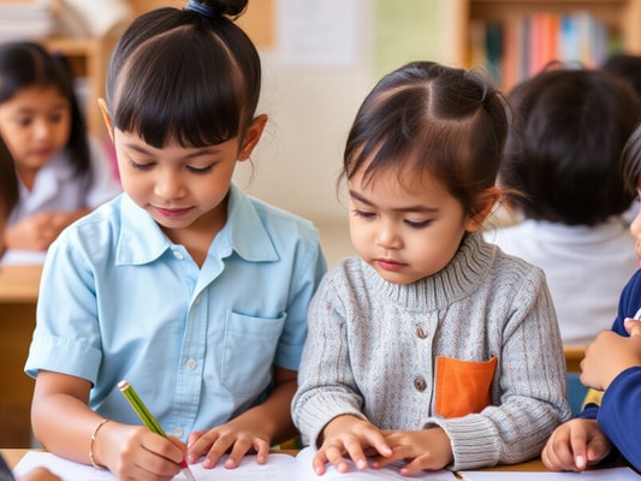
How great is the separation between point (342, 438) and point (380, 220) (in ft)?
0.93

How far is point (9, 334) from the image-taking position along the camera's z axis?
2769 mm

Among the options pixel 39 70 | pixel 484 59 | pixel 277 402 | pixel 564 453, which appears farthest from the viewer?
pixel 484 59

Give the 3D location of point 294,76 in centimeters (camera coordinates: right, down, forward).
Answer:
(-12, -76, 449)

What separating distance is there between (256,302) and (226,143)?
25 centimetres

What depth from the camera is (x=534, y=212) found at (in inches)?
75.6

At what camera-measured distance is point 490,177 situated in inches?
50.6

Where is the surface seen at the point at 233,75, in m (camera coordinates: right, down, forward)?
(-0.11, -0.22, 1.29)

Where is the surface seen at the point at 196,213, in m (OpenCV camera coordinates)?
(-0.17, -0.04, 1.33)

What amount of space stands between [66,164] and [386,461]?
2108 mm

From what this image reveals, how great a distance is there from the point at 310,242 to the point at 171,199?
263mm

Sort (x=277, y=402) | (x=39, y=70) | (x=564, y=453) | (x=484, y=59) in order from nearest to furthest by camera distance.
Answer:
(x=564, y=453) → (x=277, y=402) → (x=39, y=70) → (x=484, y=59)

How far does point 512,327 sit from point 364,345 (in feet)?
0.65

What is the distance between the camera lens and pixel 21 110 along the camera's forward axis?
282 centimetres

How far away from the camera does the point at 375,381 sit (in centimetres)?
129

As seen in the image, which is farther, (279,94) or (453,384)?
(279,94)

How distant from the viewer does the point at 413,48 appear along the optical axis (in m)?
4.46

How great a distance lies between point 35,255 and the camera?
8.08 ft

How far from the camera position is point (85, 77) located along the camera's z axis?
3.94 m

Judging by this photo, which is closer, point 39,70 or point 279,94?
point 39,70

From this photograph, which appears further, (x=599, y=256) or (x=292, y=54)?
(x=292, y=54)

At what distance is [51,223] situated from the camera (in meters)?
2.53

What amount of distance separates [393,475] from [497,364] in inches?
9.7
